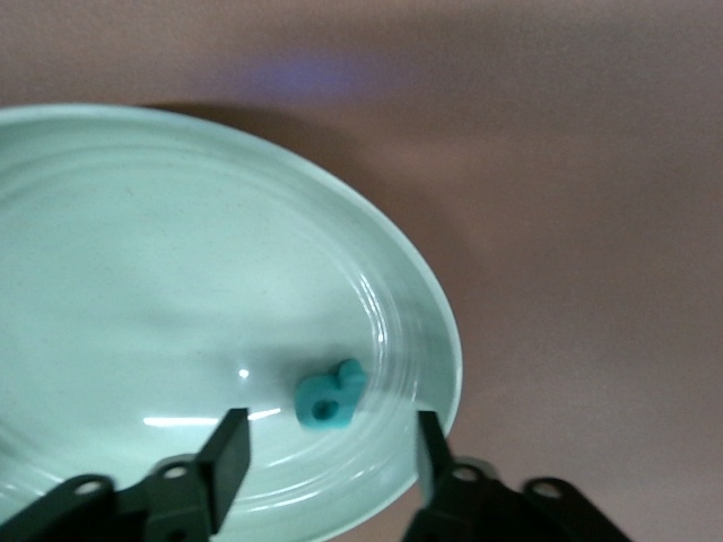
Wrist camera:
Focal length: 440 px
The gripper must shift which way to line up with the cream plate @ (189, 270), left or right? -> left
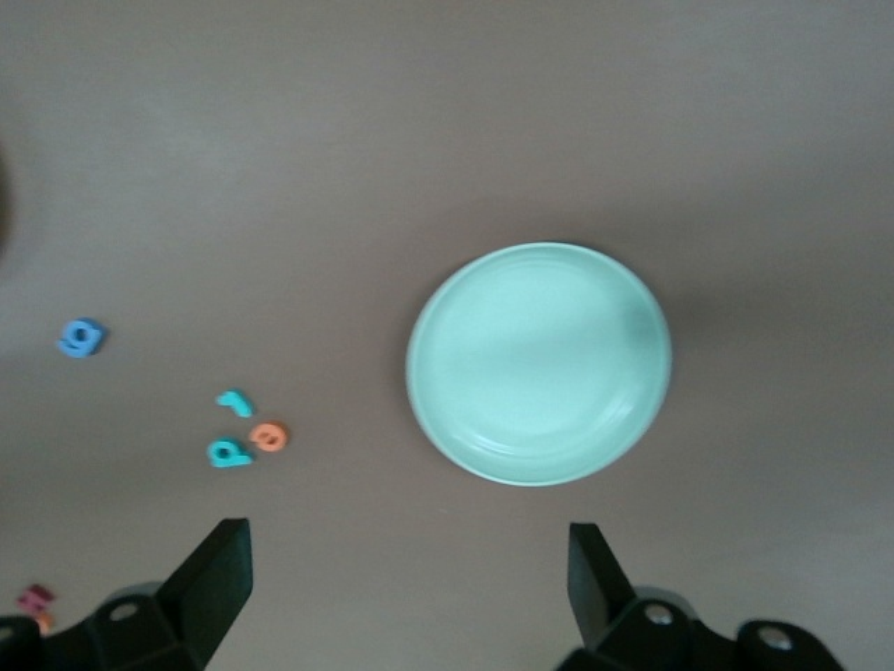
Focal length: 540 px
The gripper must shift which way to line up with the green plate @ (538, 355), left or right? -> right
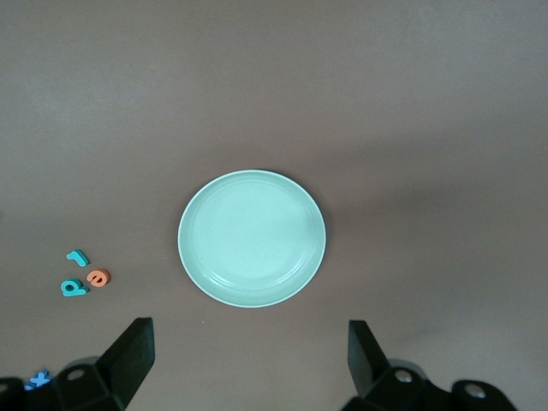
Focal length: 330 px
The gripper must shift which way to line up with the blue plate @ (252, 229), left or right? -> left
